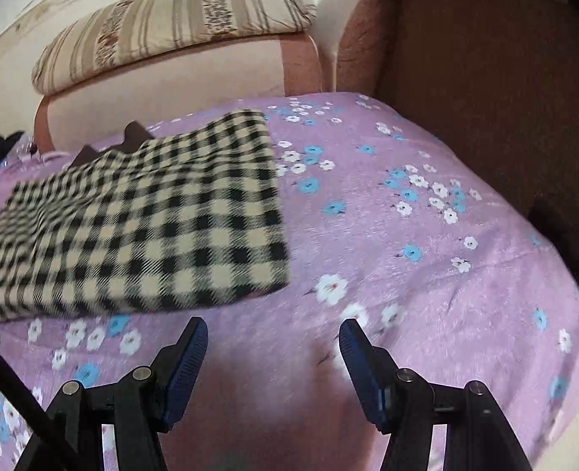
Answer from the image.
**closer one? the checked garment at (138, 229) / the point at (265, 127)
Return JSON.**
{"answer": "checked garment at (138, 229)"}

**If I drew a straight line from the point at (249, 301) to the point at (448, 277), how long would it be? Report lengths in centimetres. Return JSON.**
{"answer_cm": 15.5}

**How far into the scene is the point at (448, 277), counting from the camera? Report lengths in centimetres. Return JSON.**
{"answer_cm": 17.8}

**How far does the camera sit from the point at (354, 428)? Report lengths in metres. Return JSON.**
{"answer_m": 0.110}

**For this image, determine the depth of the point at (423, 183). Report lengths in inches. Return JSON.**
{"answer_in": 11.1}

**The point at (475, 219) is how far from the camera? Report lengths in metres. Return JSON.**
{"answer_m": 0.234}

